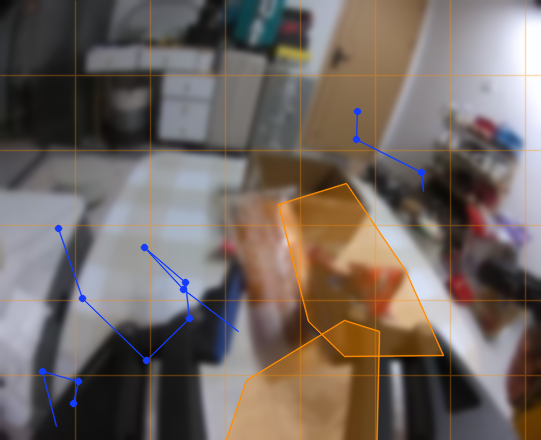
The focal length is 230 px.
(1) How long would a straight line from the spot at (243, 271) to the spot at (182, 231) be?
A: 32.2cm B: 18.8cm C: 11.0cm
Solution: A
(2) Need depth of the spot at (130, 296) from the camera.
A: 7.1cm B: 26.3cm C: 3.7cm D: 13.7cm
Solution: B
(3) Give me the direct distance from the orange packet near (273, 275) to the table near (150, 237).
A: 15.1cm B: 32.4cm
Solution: B
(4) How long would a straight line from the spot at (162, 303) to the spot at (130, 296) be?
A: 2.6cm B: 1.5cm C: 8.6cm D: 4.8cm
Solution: D
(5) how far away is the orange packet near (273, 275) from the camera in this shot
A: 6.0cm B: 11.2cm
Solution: B
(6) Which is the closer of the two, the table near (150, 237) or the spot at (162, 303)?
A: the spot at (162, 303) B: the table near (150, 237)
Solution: A
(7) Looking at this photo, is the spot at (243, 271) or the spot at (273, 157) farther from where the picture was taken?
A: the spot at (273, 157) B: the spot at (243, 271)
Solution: A
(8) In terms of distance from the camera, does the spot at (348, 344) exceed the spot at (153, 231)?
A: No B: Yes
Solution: A
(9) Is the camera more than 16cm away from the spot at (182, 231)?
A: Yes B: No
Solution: A
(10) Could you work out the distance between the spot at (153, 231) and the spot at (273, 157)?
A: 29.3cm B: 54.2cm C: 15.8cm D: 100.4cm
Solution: A
